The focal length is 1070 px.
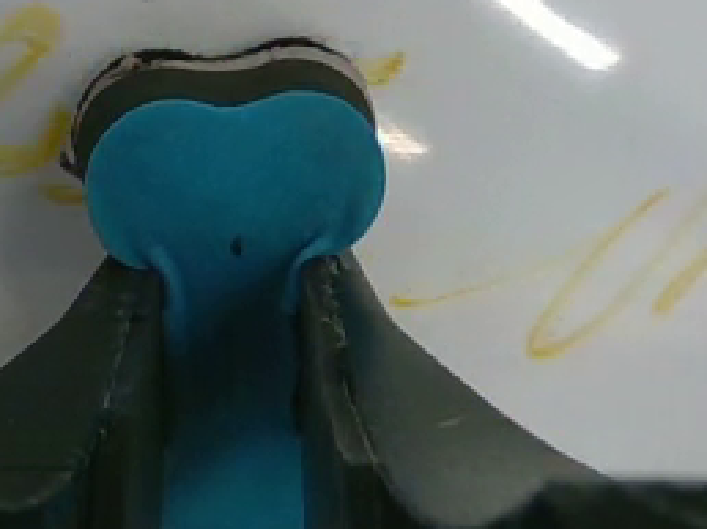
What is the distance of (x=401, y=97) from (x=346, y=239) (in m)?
0.026

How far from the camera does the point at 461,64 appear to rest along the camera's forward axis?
0.465 ft

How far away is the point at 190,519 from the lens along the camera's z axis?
0.137 metres

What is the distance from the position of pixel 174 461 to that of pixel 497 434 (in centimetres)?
5.5

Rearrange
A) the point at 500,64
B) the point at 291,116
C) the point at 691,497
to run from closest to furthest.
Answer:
1. the point at 691,497
2. the point at 291,116
3. the point at 500,64

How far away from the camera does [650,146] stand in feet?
0.510

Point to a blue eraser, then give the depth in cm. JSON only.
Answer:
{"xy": [228, 190], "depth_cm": 12.1}

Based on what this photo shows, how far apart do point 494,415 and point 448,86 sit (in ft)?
0.198

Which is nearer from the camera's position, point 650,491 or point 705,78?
point 650,491

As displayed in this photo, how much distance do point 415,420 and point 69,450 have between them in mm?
28

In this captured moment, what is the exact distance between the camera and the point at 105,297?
11.9 cm

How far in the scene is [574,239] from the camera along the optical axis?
161 millimetres

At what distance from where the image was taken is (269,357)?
0.427ft

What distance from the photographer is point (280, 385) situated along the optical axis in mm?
132

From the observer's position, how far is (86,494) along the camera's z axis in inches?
2.70

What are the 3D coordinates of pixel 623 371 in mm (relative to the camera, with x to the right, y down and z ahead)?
(41, 16, 176)

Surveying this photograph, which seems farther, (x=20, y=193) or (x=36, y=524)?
(x=20, y=193)

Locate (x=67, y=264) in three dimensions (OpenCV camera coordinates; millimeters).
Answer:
(-39, 0, 143)
